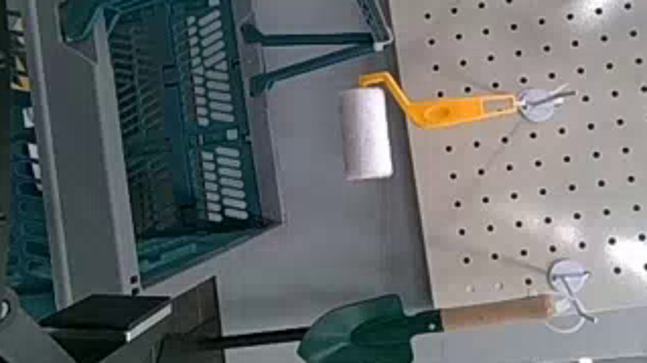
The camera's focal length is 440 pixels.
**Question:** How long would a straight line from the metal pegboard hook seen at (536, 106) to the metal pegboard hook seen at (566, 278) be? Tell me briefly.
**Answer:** About 17.5 cm apart.

